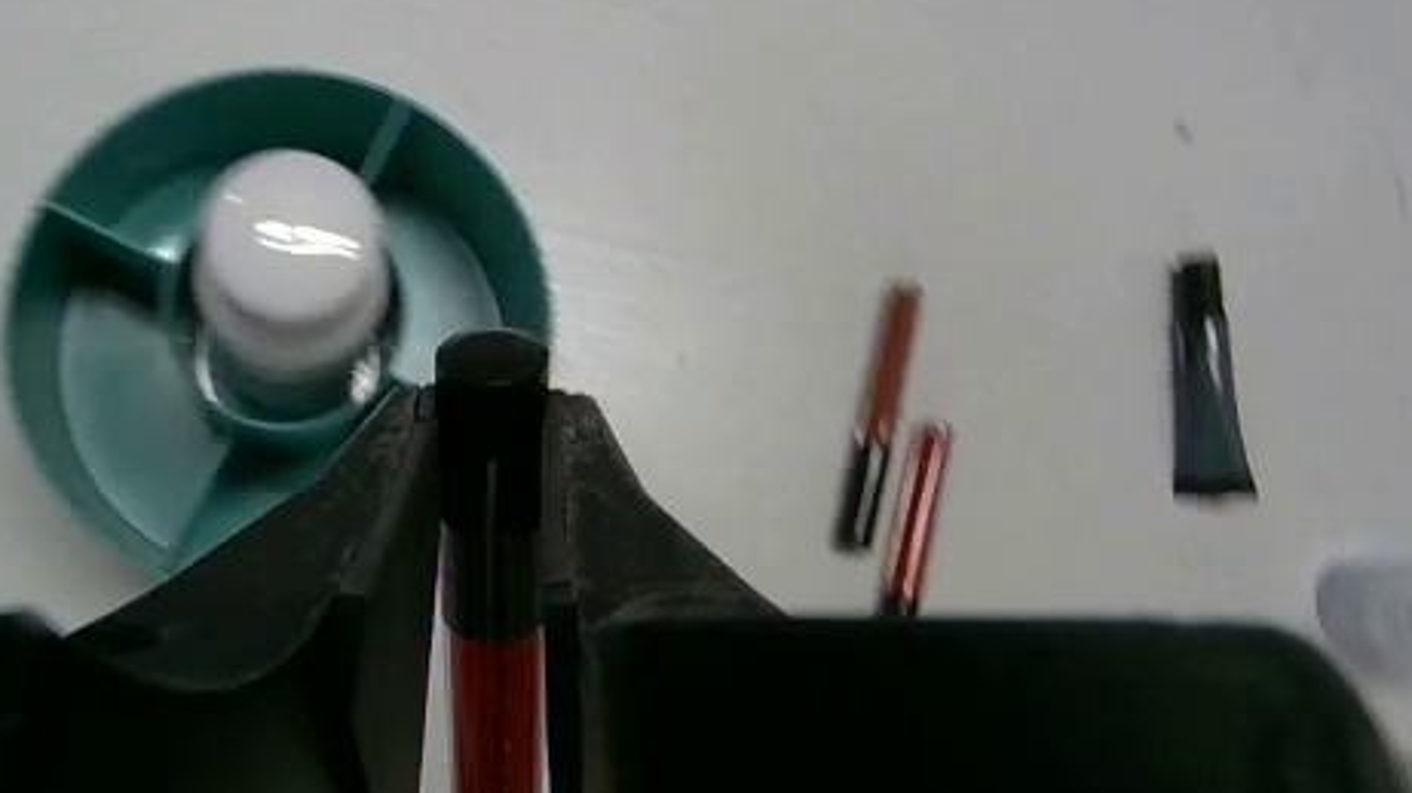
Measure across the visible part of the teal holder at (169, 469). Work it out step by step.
Physical span ≈ 14.8 cm
Edges: (21, 424), (470, 144)
Span in the image = √((470 − 21)² + (424 − 144)²) = 529 px
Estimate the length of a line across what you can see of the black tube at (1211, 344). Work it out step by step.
Physical span ≈ 9.7 cm
Edges: (1210, 255), (1214, 497)
Span in the image = √((1214 − 1210)² + (497 − 255)²) = 242 px
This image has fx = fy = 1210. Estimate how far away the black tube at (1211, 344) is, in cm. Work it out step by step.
Depth = focal length × physical span / span in the image = 1210 × 9.7 / 242 = 48.5 cm
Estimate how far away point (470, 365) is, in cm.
13.8
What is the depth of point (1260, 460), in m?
0.487
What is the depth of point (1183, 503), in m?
0.476
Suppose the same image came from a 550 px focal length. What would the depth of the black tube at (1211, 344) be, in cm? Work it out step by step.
Depth = focal length × physical span / span in the image = 550 × 9.7 / 242 = 22.0 cm
